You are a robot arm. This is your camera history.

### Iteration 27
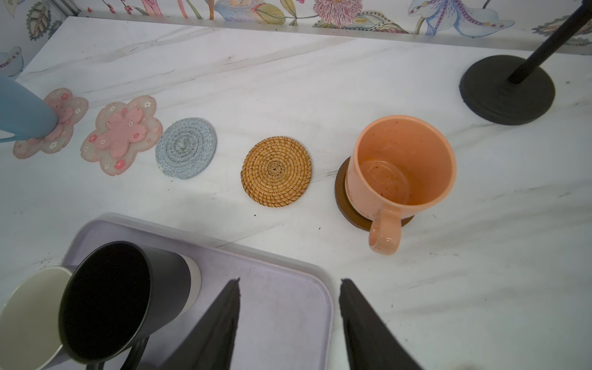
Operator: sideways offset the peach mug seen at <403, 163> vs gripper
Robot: Right 14.1 centimeters
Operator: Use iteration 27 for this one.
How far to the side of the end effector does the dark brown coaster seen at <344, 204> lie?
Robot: Right 7.2 centimeters

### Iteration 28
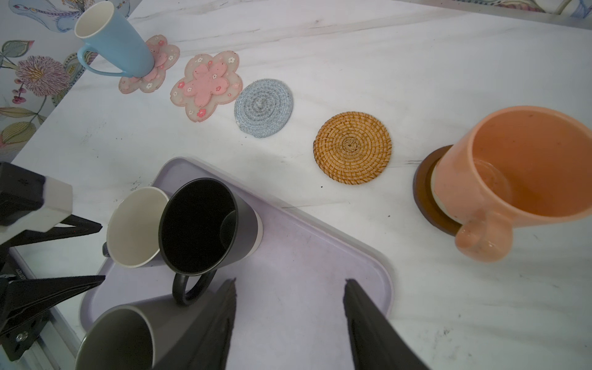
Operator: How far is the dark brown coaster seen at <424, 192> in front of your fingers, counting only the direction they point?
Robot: 15.9 centimeters
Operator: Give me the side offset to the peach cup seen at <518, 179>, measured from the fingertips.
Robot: Right 24.0 centimeters
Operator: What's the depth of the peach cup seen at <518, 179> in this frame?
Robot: 21.8 centimeters
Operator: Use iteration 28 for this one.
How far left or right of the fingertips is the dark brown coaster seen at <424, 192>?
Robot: Right 16.6 centimeters
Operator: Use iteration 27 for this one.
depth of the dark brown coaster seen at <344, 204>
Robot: 27.7 centimeters
